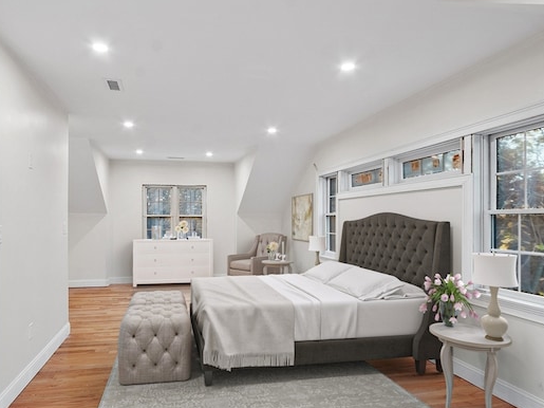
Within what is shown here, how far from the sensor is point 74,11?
7.52ft

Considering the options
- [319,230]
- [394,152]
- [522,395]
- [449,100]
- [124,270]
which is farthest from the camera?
[124,270]

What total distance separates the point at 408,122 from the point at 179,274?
5137 mm

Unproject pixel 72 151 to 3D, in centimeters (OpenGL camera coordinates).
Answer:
(-292, 76, -592)

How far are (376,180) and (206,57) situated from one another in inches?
107

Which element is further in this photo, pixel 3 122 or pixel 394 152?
pixel 394 152

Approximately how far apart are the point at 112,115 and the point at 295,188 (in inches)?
144

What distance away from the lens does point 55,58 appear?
2974 mm

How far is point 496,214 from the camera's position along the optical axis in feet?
10.5

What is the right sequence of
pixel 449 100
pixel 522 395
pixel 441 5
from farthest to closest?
pixel 449 100
pixel 522 395
pixel 441 5

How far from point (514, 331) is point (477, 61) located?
1.96 m

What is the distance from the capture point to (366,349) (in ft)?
11.0

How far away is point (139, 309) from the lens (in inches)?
138

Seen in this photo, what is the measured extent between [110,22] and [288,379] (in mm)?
2800

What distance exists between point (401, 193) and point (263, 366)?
218 cm

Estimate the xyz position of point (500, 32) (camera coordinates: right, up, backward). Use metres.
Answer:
(1.44, 1.09, -2.68)

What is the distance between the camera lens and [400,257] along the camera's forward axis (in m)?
3.98

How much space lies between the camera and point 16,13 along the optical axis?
2305 millimetres

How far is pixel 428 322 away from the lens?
3374 millimetres

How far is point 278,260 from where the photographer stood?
6646 millimetres

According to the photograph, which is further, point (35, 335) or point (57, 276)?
point (57, 276)

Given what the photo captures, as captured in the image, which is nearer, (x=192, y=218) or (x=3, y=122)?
(x=3, y=122)

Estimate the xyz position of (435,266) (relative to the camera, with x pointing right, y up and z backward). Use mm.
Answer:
(1345, -518, -3449)
